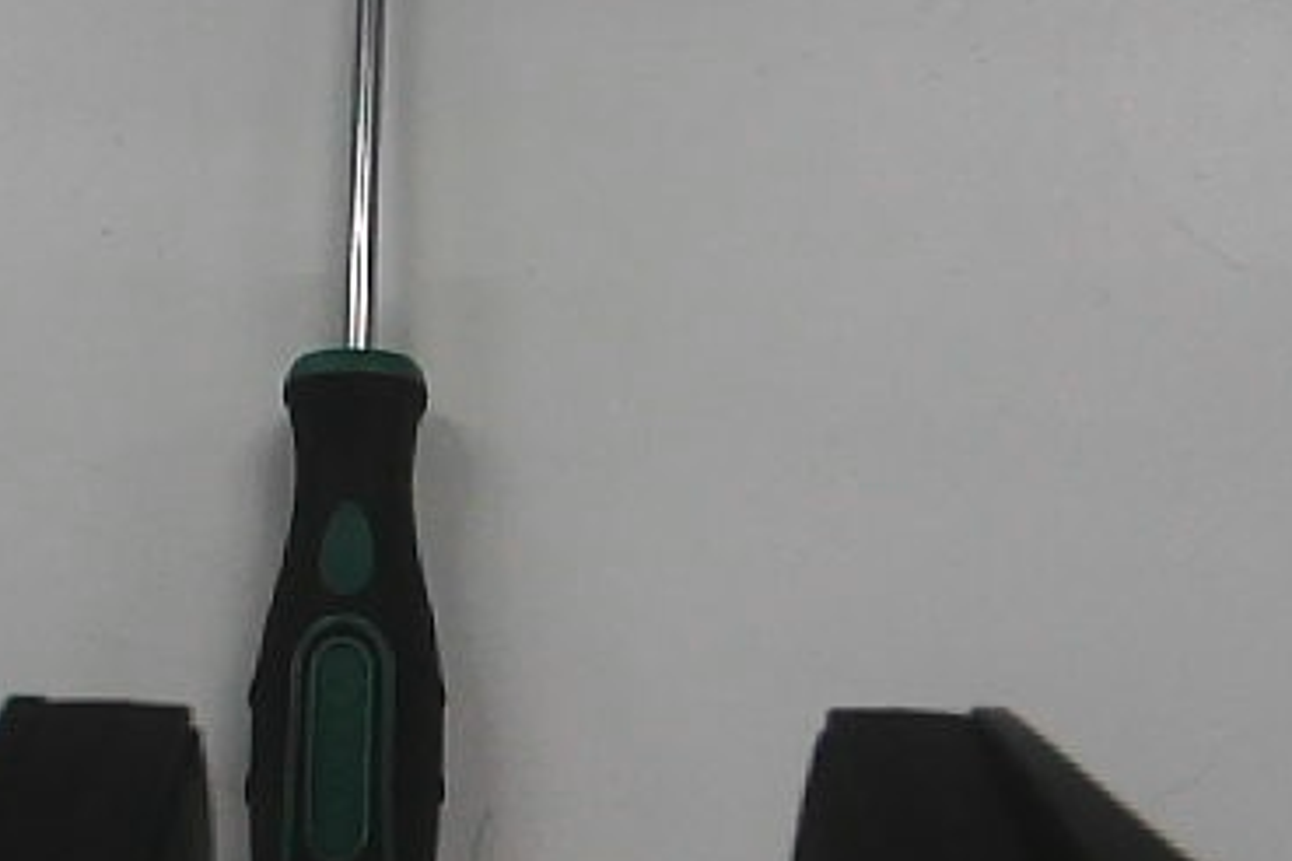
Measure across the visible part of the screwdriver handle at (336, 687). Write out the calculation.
Real size ≈ 3.0 cm
Edge pixels: (253, 687), (442, 687)
Size in pixels = 442 - 253 = 189 px
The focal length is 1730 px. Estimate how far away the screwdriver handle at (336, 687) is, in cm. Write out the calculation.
Distance from the camera = focal length · real size / size in pixels = 1730 · 3.0 / 189 = 27.5 cm
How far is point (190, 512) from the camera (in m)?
0.311
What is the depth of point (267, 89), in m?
0.337
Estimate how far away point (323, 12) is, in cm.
34.2
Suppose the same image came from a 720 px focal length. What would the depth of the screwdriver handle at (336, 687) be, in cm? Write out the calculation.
Distance from the camera = focal length · real size / size in pixels = 720 · 3.0 / 189 = 11.4 cm
